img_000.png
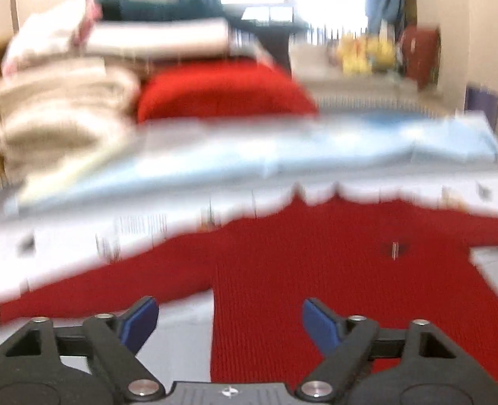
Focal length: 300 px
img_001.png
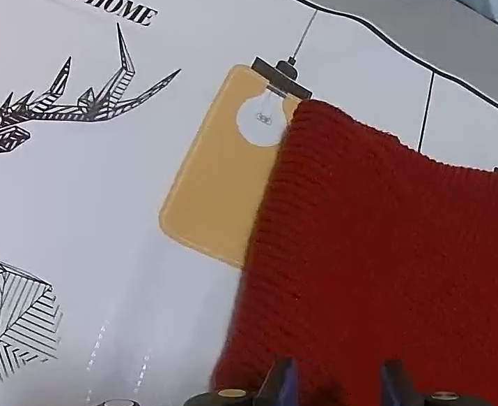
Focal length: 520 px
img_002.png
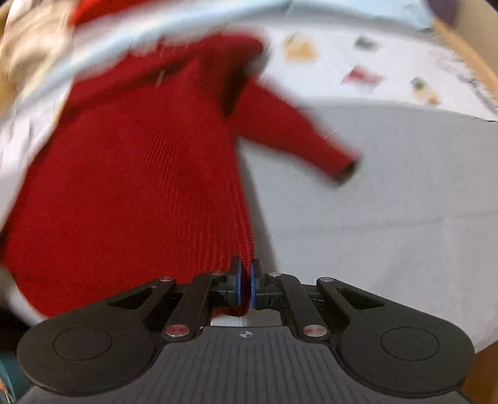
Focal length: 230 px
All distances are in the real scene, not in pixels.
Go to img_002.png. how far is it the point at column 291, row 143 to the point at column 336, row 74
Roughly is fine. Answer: 0.20 m
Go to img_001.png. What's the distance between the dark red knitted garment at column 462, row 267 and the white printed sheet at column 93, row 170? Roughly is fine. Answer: 0.20 m
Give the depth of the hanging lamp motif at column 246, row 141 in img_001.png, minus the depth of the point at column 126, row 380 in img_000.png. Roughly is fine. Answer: 0.23 m
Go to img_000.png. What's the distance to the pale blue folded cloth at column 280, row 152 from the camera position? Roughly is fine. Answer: 0.83 m
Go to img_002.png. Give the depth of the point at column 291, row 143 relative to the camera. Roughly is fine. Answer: 0.27 m
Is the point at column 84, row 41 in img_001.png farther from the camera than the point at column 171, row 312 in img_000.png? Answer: no
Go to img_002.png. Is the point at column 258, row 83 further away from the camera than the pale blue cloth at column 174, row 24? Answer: no
